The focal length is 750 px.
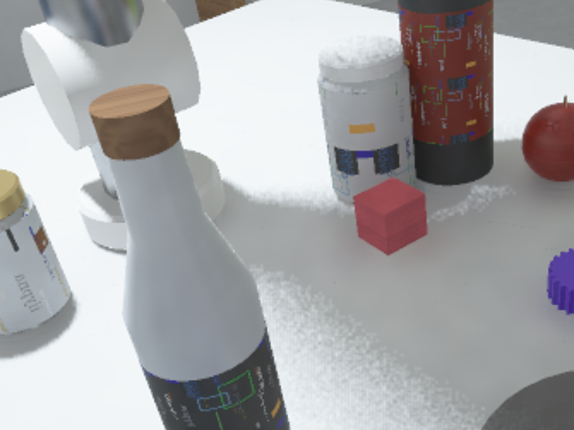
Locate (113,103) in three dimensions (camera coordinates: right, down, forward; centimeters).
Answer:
(-6.3, -4.1, 28.8)

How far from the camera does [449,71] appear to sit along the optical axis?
0.595 metres

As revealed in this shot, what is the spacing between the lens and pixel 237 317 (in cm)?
31.8

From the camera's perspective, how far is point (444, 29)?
579 mm

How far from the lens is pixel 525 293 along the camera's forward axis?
20.06 inches

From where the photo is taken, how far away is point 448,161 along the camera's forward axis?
0.638m

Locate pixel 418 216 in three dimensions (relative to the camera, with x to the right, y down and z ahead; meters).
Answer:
(0.103, 0.001, 0.578)

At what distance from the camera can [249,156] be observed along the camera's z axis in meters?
0.756

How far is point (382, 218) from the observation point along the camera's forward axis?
0.559 meters

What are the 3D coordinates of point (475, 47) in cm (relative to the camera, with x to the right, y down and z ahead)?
(14.8, -13.2, 58.9)

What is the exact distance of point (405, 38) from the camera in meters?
0.607

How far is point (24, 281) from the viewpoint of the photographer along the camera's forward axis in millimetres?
546
